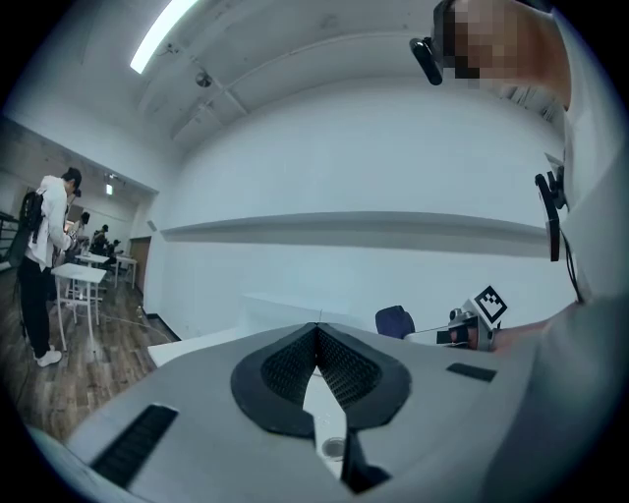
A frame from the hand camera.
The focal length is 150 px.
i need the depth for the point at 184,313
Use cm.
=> 138.5cm
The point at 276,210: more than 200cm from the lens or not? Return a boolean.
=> False
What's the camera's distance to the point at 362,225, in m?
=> 0.881m
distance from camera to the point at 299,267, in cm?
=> 97.7cm
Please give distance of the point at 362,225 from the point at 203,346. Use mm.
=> 1048mm
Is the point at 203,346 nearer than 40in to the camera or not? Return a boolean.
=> True
